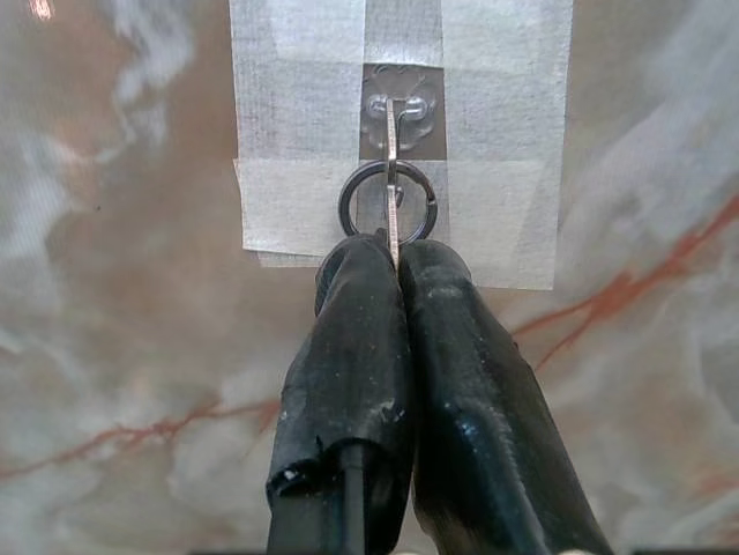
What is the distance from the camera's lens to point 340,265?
0.299ft

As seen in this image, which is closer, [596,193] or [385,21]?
[385,21]

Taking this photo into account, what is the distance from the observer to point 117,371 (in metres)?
0.17

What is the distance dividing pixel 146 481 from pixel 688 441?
9.28 inches

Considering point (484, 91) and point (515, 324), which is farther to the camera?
point (515, 324)

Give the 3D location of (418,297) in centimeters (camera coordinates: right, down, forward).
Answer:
(0.9, 0.4, 7.4)

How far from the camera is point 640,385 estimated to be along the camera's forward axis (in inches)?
7.24

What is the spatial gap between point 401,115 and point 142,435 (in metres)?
0.16

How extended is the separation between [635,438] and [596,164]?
0.13 meters

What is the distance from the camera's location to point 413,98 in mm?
130

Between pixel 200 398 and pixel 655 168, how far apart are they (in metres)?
0.18

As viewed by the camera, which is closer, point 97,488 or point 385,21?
point 385,21

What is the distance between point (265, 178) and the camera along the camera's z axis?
14.0 centimetres

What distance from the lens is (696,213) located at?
5.97 inches

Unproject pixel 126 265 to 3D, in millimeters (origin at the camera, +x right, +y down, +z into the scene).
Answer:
(-79, -2, 154)

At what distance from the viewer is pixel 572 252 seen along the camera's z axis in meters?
0.15

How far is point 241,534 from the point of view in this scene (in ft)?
0.70
